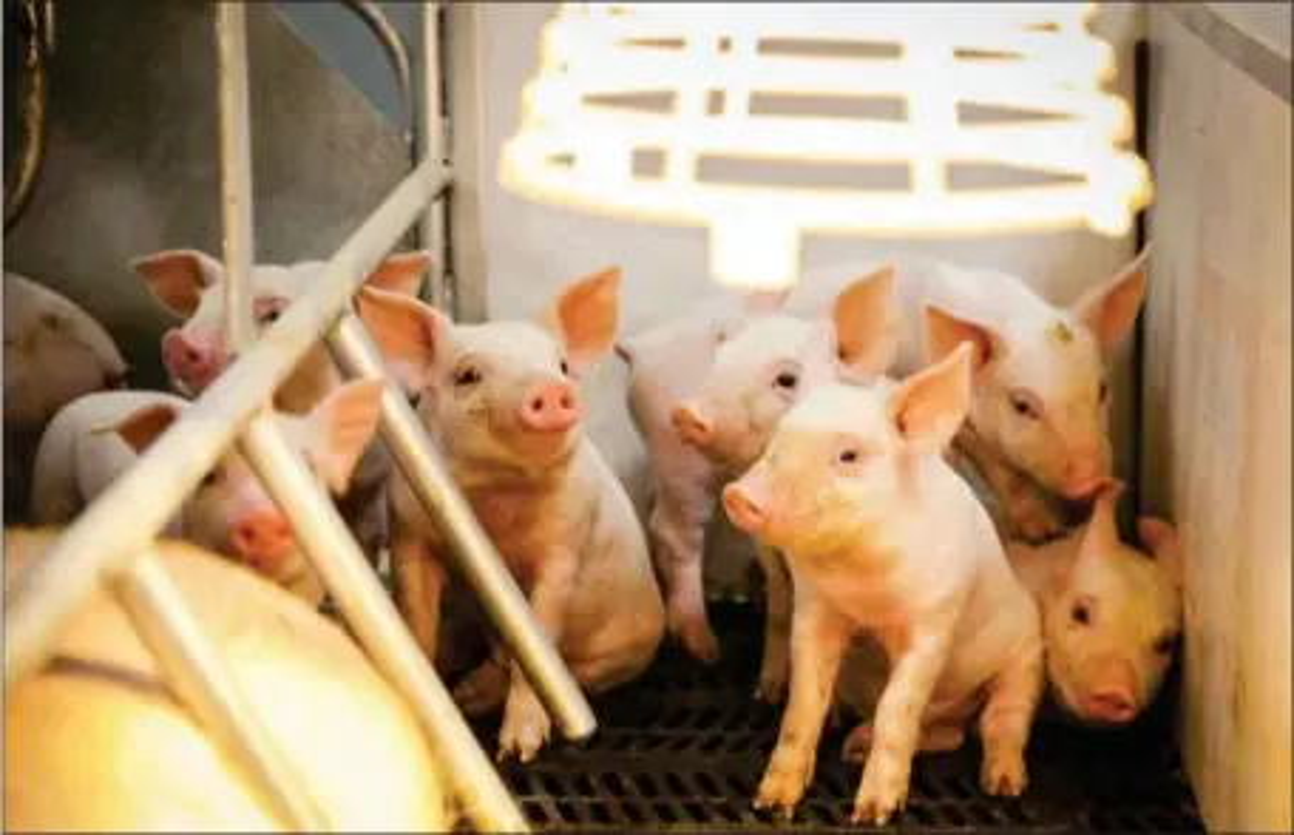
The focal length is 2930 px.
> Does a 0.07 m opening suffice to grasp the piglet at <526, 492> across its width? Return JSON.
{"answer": false}
